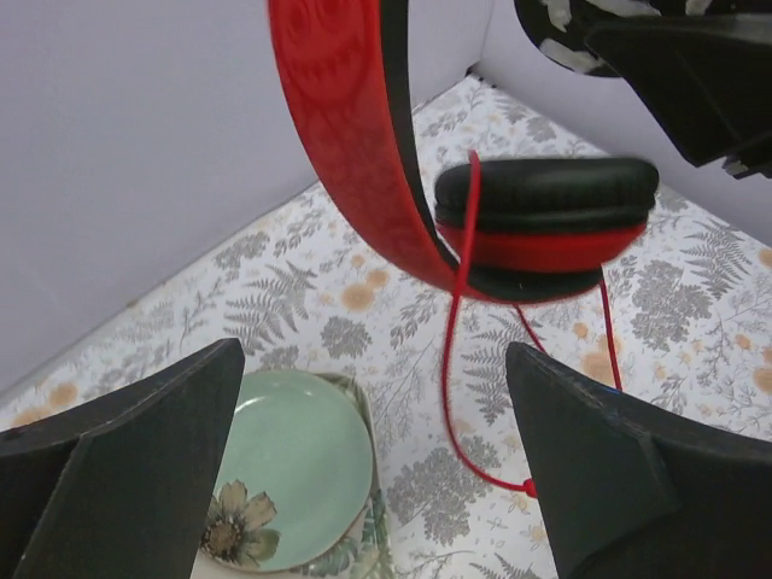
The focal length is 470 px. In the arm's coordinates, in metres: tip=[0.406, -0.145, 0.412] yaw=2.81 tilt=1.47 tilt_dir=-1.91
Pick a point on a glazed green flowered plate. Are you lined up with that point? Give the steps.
Glazed green flowered plate: at (293, 485)
Going straight down, the gripper lands at: (350, 524)
Gap right in the picture ≈ -0.058 m
Gap up in the picture ≈ 0.037 m
Picture right, in the arm's axes = (cos(yaw), sin(yaw)) = (cos(2.81), sin(2.81)) = (-0.946, 0.326)
Picture up, in the arm's axes = (-sin(yaw), cos(yaw)) = (-0.326, -0.946)
Move = gap right · picture right + gap up · picture up = -0.058 · (-0.946, 0.326) + 0.037 · (-0.326, -0.946) = (0.043, -0.054) m
New position = tip + move = (0.406, -0.145) + (0.043, -0.054) = (0.449, -0.199) m
Length of the move = √(0.043² + (-0.054)²) = 0.069 m
Lined up (within 0.02 m)? 0.069 ≥ 0.02, so no
